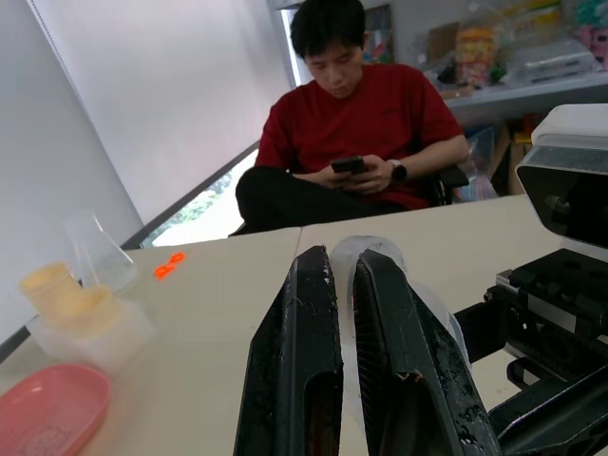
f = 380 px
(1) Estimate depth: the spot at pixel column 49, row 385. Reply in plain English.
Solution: Estimated at 418 millimetres.
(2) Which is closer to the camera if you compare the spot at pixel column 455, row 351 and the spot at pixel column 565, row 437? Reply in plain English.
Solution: I'd say the spot at pixel column 455, row 351.
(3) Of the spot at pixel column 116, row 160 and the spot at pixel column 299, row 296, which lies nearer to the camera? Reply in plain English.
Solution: The spot at pixel column 299, row 296 is nearer.
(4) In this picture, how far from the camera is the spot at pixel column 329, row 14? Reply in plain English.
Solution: About 918 millimetres from the camera.
